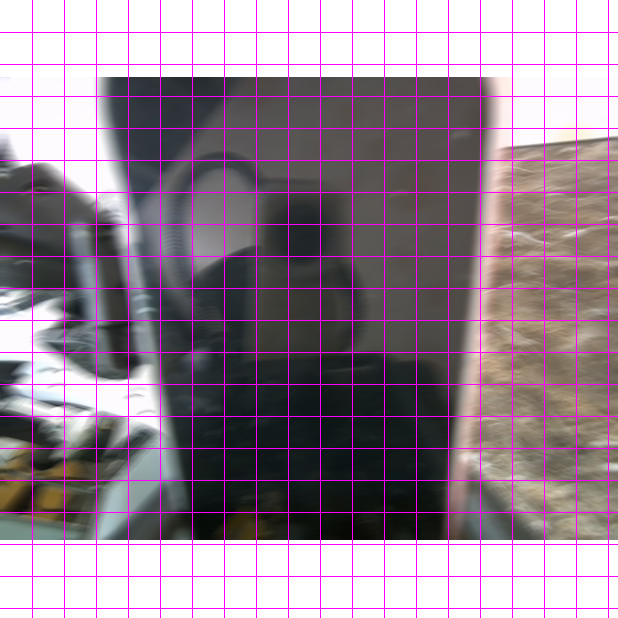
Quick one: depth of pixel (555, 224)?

355 millimetres

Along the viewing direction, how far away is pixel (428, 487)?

61 millimetres

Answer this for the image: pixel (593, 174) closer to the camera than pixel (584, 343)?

No

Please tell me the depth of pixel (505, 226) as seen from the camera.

409 millimetres

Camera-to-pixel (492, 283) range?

366 millimetres

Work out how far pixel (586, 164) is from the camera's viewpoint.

378 millimetres

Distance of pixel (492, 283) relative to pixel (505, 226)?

116 millimetres

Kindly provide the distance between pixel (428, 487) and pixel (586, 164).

574 millimetres

